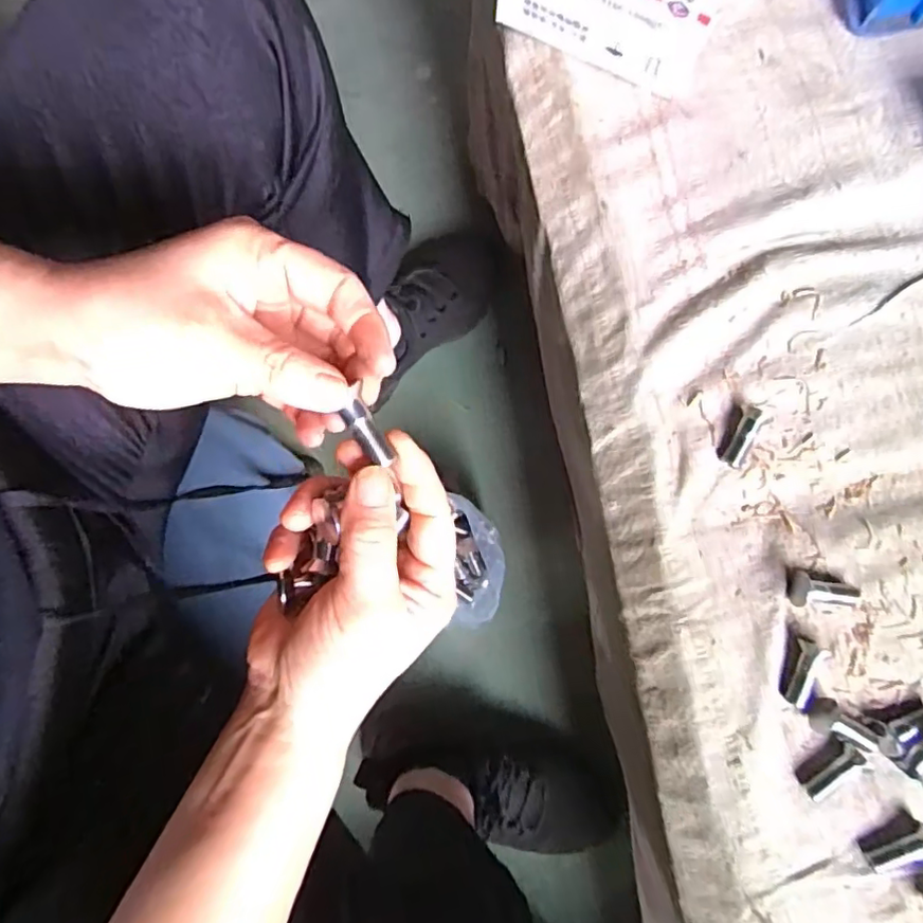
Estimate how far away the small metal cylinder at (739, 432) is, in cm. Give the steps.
Edges: (753, 405), (729, 467)
True size ≈ 3.8 cm
Apparent size = √((753 - 729)² + (467 - 405)²) = 66 px
Focal length ≈ 640 px
Distance = focal length × true size / apparent size = 640 × 3.8 / 66 = 36.8 cm
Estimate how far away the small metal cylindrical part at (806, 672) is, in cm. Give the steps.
Edges: (810, 639), (793, 708)
True size ≈ 3.8 cm
Apparent size = √((810 - 793)² + (708 - 639)²) = 71 px
Distance = focal length × true size / apparent size = 640 × 3.8 / 71 = 34.3 cm
